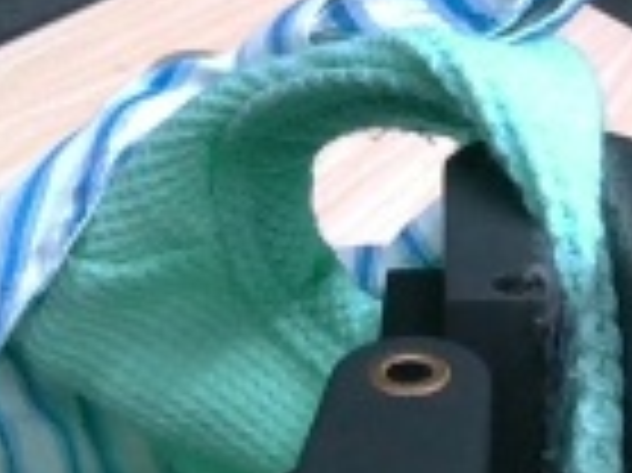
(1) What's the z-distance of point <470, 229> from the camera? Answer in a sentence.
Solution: The camera sees point <470, 229> at a depth of 89 mm.
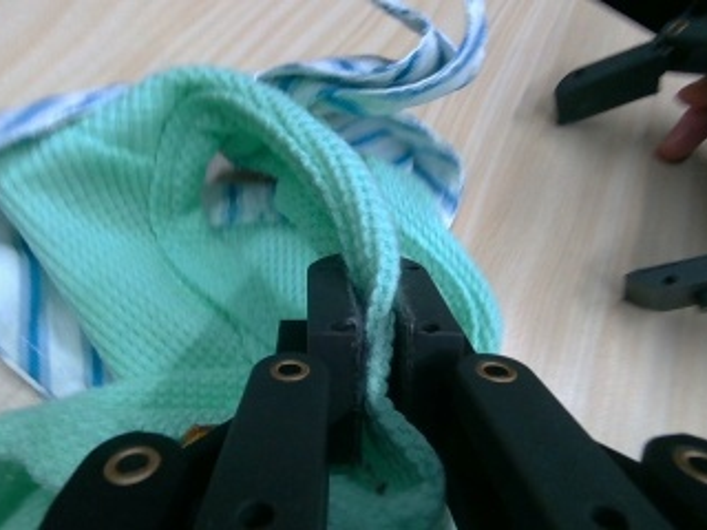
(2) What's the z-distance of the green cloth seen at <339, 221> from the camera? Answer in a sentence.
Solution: The camera sees the green cloth seen at <339, 221> at a depth of 104 mm.
